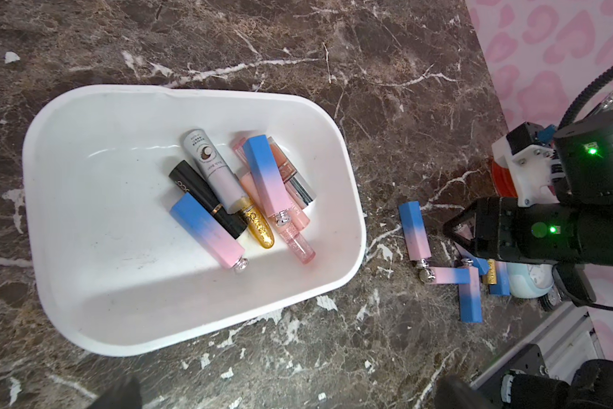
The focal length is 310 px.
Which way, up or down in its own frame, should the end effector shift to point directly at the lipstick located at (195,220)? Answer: Go down.
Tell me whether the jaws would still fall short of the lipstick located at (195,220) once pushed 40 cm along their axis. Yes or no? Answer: No.
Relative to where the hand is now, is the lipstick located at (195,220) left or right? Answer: Left, no doubt.
